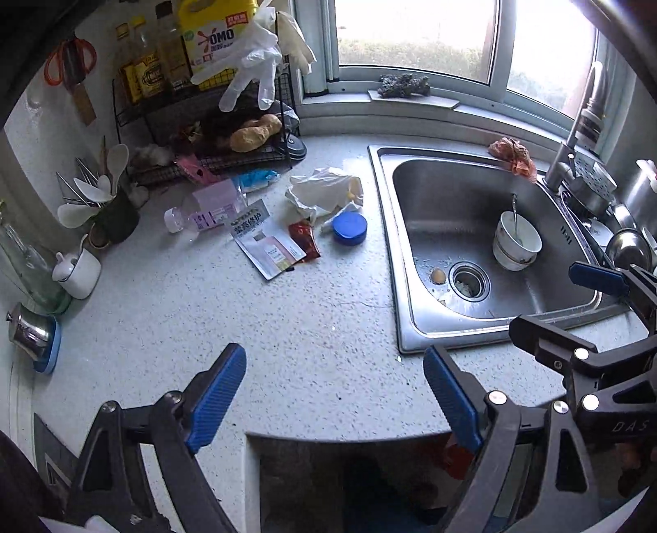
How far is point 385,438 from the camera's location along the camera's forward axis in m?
0.19

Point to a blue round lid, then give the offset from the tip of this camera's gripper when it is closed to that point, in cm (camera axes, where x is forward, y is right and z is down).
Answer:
(350, 229), offset (17.7, 2.2, -9.1)

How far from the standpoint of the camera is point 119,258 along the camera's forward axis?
13.27 inches

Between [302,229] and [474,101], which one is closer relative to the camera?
[302,229]

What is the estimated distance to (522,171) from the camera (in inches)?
16.32

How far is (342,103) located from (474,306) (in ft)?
1.71

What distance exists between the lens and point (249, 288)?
0.954ft

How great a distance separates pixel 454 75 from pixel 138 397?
901 mm

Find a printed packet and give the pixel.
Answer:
[267, 242]

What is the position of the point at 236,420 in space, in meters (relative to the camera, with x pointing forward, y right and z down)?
(0.206, -0.096, 0.146)

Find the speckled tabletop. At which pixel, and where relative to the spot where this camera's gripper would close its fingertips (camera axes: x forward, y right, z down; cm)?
(246, 328), offset (13.2, -9.5, 2.5)

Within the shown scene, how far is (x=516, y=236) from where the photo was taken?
18.68 inches

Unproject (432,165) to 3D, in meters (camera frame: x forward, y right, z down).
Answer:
(0.455, 0.206, -0.226)

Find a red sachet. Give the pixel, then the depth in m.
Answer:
[305, 240], 0.316 m

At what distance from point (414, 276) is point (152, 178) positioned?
54.5cm

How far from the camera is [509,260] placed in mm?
461

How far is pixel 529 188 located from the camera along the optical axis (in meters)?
0.43

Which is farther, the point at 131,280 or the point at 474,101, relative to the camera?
the point at 474,101

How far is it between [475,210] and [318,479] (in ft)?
3.38

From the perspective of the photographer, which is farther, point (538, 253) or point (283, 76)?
point (538, 253)

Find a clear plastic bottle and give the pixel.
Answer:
[197,217]

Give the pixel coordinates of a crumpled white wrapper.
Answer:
[325,193]

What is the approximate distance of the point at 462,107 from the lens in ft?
1.49
